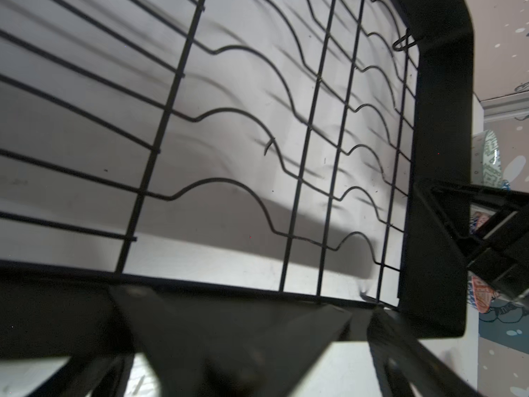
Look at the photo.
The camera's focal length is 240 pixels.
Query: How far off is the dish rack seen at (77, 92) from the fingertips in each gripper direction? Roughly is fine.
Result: 8 centimetres to the left / 7 centimetres up / 5 centimetres forward
